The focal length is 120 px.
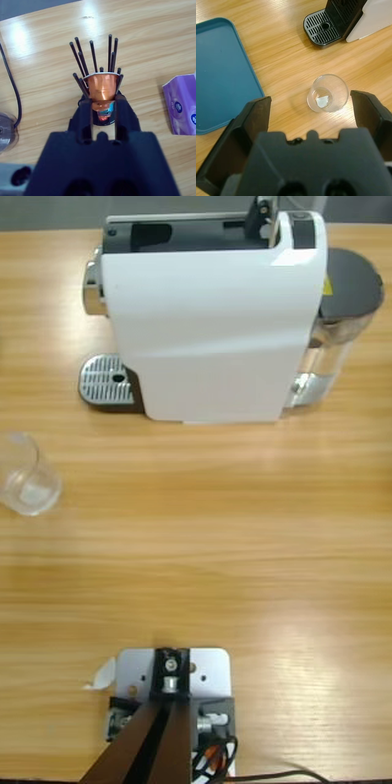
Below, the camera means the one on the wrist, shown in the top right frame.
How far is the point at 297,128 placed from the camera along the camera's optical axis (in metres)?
0.285

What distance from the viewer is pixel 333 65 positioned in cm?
31.3

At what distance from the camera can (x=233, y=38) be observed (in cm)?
31.2

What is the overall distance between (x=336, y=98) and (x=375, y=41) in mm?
207

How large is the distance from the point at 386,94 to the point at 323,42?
0.716ft

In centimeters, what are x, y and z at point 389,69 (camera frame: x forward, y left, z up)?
(31.8, -26.8, 8.0)

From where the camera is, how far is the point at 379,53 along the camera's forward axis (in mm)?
325

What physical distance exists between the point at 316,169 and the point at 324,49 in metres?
0.325

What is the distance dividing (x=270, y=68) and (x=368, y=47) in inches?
10.70

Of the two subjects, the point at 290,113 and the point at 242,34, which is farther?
the point at 242,34

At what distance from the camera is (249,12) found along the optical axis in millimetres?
325

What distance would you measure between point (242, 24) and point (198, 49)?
0.382 feet

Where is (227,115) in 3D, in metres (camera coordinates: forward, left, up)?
(0.284, 0.145, -0.040)

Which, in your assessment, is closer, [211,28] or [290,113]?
[290,113]

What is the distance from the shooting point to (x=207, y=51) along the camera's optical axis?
0.305 meters

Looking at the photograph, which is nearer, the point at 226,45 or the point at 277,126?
the point at 277,126

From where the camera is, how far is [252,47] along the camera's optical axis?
1.021 feet

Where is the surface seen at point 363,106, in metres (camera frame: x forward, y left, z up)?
(0.093, -0.056, -0.007)

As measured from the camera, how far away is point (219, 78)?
0.296m

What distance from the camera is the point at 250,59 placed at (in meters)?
0.306

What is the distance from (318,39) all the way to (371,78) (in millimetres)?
177
